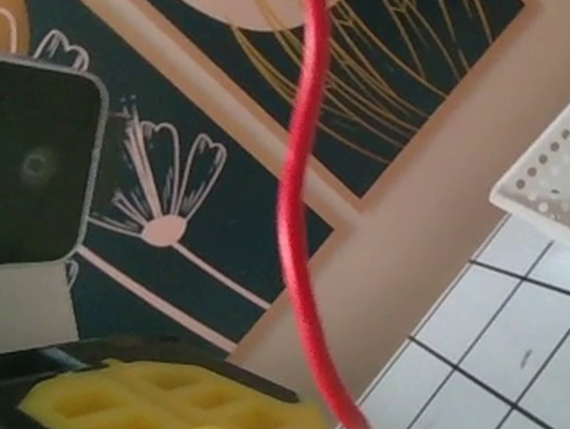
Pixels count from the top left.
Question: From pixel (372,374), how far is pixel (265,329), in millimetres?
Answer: 122

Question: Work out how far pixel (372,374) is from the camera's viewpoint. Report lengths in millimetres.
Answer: 727

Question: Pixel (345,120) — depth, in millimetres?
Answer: 761

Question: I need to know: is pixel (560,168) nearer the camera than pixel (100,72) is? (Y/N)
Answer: Y

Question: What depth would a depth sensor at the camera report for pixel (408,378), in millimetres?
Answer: 659

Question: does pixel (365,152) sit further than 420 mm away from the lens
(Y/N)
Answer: Y

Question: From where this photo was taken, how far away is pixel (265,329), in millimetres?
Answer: 758

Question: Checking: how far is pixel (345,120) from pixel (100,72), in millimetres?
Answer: 249

